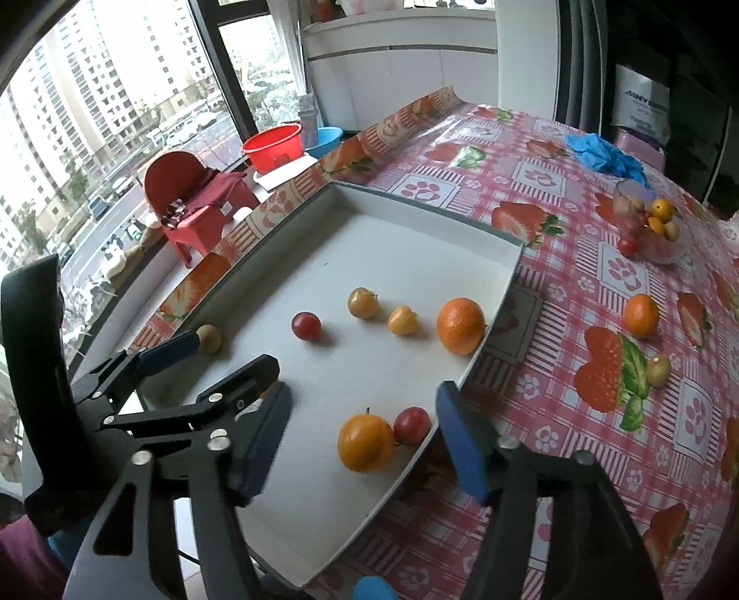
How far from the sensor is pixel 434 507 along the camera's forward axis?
0.470 ft

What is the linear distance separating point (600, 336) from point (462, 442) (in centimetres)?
19.4

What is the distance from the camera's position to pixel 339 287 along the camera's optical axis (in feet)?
0.797

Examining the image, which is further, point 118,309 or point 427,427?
point 118,309

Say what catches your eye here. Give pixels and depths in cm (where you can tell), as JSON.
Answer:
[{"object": "orange", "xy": [366, 442], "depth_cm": 14.1}, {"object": "blue cloth", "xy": [605, 155]}, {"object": "red tomato", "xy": [411, 426], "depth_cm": 15.5}, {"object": "small green fruit", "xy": [658, 370]}, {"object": "white tray", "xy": [461, 231], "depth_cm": 23.2}]

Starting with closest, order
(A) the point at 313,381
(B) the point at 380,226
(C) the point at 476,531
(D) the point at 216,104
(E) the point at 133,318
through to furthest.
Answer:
(C) the point at 476,531 < (A) the point at 313,381 < (B) the point at 380,226 < (E) the point at 133,318 < (D) the point at 216,104

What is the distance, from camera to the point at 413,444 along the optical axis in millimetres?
156

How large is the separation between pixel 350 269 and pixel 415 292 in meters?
0.063

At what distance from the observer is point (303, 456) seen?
0.562 ft

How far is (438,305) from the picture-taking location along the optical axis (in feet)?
0.713

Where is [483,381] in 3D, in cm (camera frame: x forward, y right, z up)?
(18.3, 8.5, -4.6)

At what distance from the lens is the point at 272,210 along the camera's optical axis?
29.0cm

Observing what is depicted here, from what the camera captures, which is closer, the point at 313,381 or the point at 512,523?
the point at 512,523

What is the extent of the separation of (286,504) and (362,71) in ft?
5.852

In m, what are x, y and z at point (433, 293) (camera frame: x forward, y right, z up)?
(0.225, 0.058, 0.018)

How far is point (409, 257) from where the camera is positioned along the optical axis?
0.818ft

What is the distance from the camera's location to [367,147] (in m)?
0.358

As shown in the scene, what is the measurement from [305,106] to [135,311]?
1.484 meters
